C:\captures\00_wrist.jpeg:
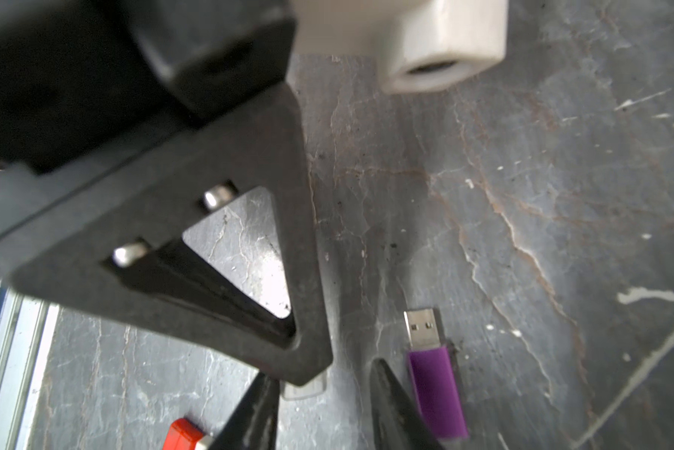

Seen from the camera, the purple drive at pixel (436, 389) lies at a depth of 0.102 metres.
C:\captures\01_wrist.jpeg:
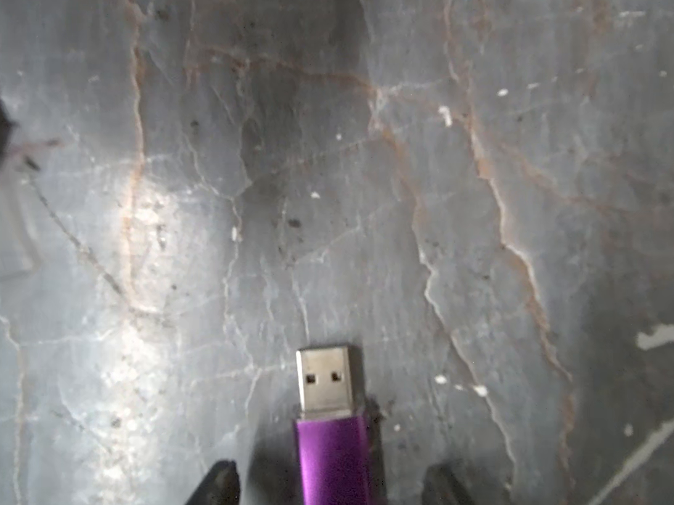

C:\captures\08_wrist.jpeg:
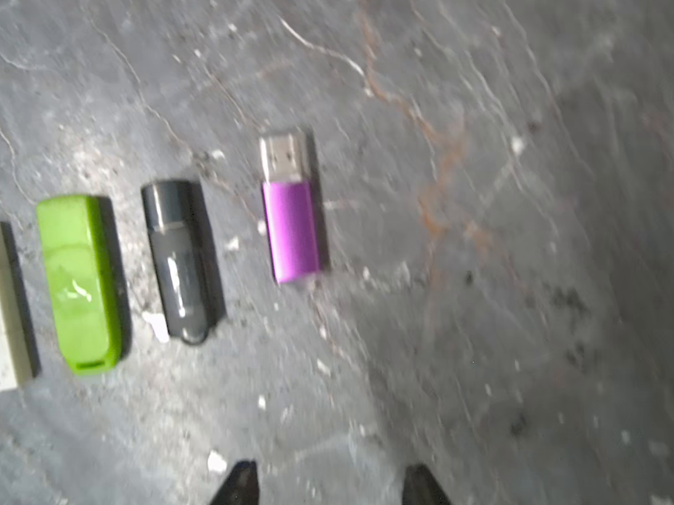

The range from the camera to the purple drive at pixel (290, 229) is 0.147 metres.
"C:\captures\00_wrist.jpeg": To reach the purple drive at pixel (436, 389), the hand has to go right.
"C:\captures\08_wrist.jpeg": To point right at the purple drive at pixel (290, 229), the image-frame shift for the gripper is up.
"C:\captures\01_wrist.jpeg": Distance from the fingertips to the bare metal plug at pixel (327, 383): 0.021 metres.
